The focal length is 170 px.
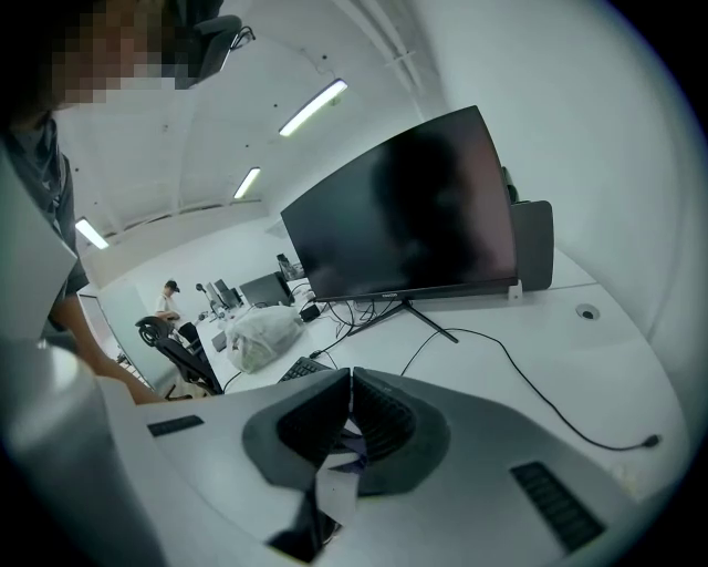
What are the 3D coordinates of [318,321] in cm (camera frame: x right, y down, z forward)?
(-15.6, 16.1, 74.1)

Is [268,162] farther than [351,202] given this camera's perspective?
Yes

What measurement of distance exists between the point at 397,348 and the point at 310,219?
1.469 feet

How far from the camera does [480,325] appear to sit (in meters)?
0.355

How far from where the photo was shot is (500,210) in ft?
0.781

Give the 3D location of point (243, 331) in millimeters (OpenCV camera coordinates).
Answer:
(-387, 162, 526)

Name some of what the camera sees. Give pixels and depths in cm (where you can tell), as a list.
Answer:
- dark curved monitor (409, 212): 33.4 cm
- keyboard (297, 371): 44.0 cm
- cable (535, 390)

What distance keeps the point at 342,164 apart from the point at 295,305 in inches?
121.28

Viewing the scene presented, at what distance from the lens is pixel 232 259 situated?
3797mm

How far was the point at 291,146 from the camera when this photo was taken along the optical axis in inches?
111.09

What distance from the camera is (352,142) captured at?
99.32 inches

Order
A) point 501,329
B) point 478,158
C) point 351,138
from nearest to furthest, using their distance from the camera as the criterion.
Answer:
point 478,158
point 501,329
point 351,138

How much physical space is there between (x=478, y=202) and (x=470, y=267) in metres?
0.135

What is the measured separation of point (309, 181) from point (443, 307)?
13.029 ft

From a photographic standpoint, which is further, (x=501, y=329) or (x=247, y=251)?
(x=247, y=251)

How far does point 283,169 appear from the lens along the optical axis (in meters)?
3.506

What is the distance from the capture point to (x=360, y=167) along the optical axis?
34.3 centimetres

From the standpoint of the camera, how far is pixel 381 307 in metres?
0.625
